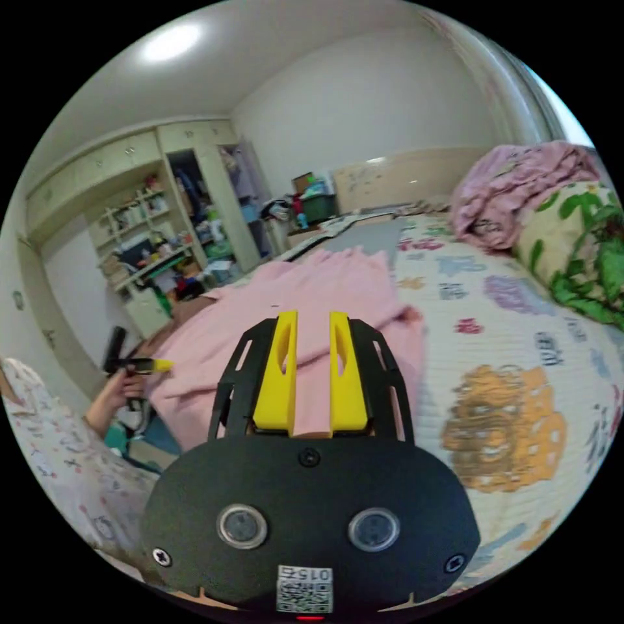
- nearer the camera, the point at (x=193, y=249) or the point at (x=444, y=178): The point at (x=444, y=178)
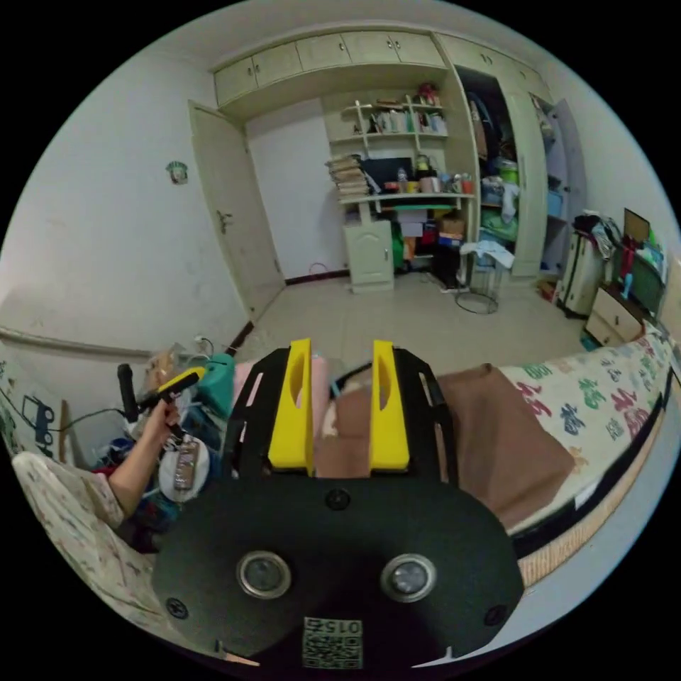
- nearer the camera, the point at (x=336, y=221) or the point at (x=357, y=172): The point at (x=357, y=172)
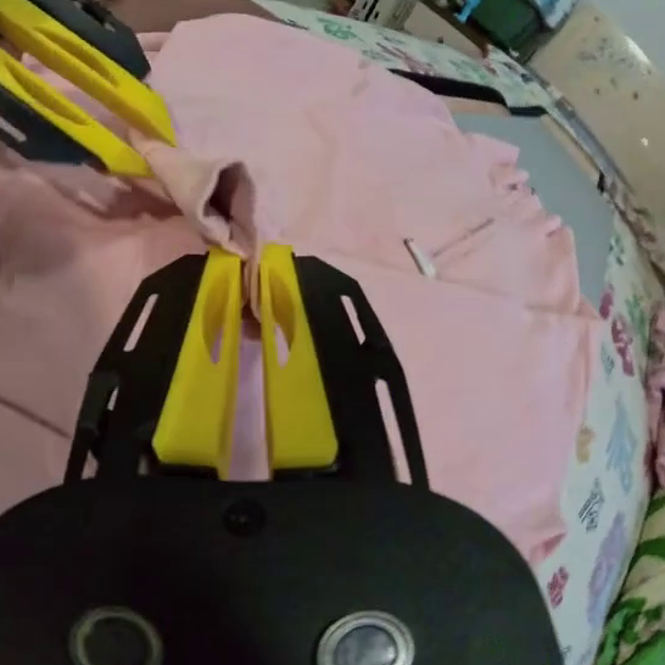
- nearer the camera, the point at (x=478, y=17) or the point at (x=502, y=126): The point at (x=502, y=126)
